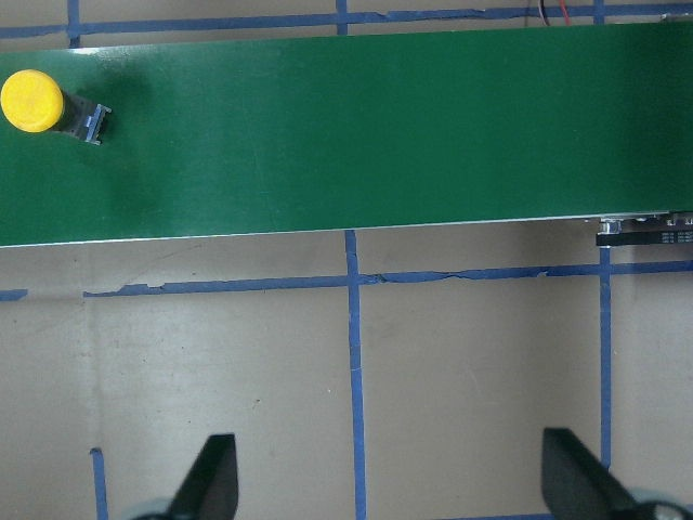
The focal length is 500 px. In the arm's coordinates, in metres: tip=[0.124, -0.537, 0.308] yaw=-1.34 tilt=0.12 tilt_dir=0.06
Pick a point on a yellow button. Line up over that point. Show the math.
Yellow button: pixel (33, 100)
Going straight down, the gripper lands at: (356, 324)
Gap right in the image ≈ -0.214 m
Gap up in the image ≈ 0.170 m
Image right, in the arm's axes = (cos(yaw), sin(yaw)) = (cos(-1.34), sin(-1.34)) = (0.229, -0.973)
Image up, in the arm's axes = (-sin(yaw), cos(yaw)) = (0.973, 0.229)
Move = gap right × image right + gap up × image up = -0.214 × (0.229, -0.973) + 0.170 × (0.973, 0.229) = (0.116, 0.247) m
New position = tip + move = (0.124, -0.537) + (0.116, 0.247) = (0.240, -0.290) m
Distance to move = √(0.116² + 0.247²) = 0.273 m
Lined up to begin with (within 0.02 m)? 0.273 ≥ 0.02, so no
